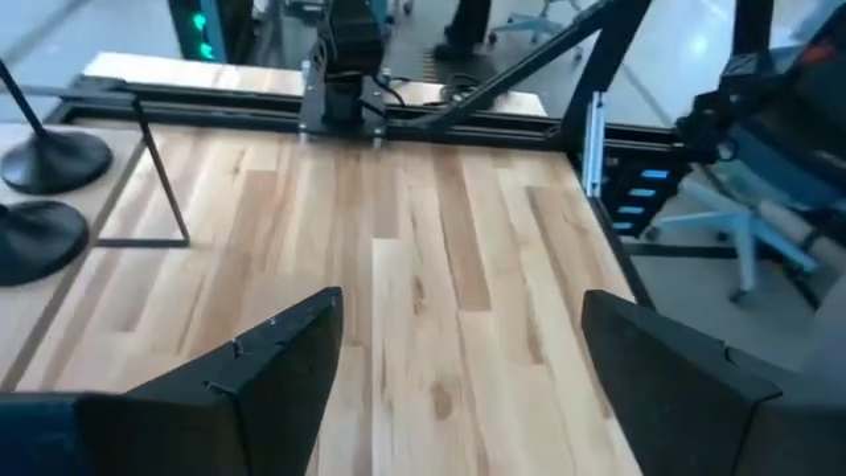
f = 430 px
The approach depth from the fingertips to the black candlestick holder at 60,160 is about 9 inches.
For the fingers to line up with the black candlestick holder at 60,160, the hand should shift 11 inches to the left.
